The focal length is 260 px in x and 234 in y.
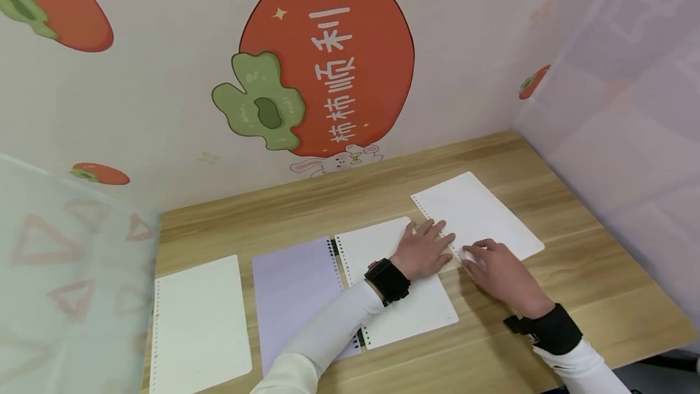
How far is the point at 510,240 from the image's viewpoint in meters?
0.562

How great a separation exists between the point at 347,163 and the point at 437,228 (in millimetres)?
291

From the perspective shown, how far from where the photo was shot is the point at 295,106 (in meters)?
0.455

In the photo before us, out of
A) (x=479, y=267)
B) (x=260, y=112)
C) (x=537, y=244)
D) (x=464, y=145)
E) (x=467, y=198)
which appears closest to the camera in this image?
(x=260, y=112)

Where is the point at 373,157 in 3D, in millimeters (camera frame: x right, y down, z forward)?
(47, -118, 698)

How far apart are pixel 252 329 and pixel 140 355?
0.217 metres

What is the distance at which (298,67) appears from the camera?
39.0 cm

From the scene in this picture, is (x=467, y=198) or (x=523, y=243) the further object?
(x=467, y=198)

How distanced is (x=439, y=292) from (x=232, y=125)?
0.517 m

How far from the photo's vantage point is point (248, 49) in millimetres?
338

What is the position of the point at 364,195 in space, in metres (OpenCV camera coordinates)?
(0.019, -0.004, 0.655)

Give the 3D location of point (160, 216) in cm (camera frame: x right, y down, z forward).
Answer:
(-49.4, 5.5, 65.0)

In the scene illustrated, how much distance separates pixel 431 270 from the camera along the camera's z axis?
49.0 cm

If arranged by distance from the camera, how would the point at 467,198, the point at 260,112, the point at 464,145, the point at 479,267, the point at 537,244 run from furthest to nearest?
the point at 464,145 → the point at 467,198 → the point at 537,244 → the point at 479,267 → the point at 260,112

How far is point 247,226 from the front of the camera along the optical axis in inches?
24.44

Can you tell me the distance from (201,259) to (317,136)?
41.0 cm

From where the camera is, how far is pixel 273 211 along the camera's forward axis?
636 millimetres

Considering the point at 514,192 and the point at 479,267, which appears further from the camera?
the point at 514,192

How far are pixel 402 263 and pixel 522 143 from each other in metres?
0.517

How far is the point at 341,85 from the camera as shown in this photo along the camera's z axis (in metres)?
0.447

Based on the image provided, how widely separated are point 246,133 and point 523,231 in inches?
24.17

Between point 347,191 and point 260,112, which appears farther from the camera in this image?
point 347,191

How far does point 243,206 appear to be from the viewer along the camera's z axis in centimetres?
64.8
